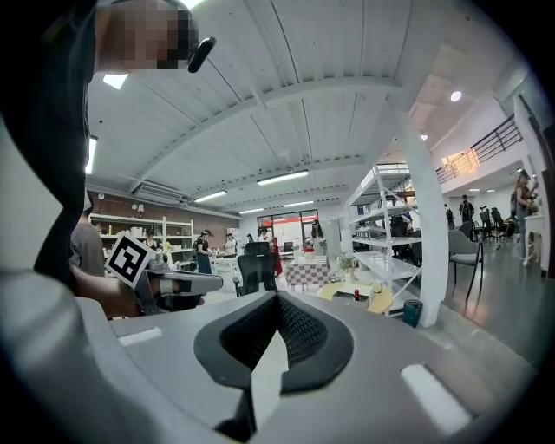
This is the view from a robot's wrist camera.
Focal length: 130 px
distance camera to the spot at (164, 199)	3.35 metres.
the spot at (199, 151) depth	2.02 metres.
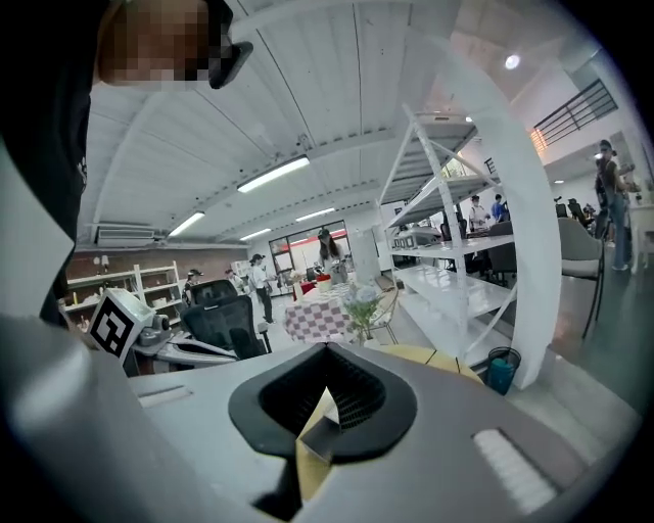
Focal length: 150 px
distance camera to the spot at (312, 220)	4.19 metres.
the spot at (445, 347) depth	1.07 metres.
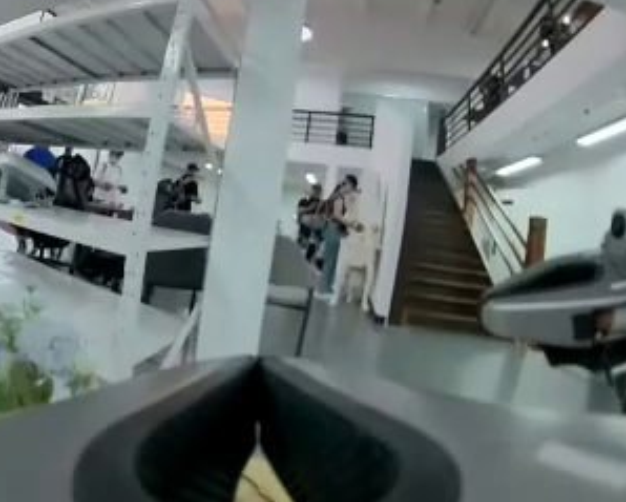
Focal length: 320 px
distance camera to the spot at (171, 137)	1.11 metres.
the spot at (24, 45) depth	0.94 metres.
